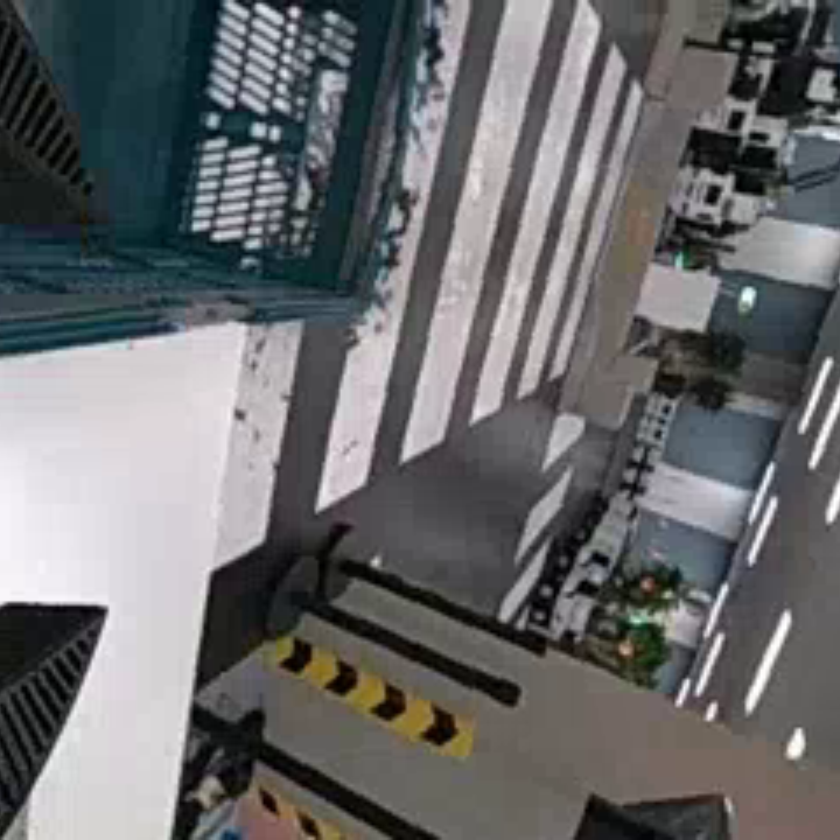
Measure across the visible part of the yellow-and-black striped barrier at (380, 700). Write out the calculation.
Physical size ≈ 78.8 cm
Opposite edges: (269, 648), (472, 744)
Size in pixels = √((472 - 269)² + (744 - 648)²) = 225 px
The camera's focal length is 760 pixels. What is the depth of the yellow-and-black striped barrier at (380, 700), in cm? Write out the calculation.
Distance from the camera = focal length × physical size / size in pixels = 760 × 78.8 / 225 = 266.2 cm
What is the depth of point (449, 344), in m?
3.49
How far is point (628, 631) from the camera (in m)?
9.91
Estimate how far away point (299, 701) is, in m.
2.74
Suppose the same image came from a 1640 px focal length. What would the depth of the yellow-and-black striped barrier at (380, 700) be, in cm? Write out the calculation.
Distance from the camera = focal length × physical size / size in pixels = 1640 × 78.8 / 225 = 574.4 cm
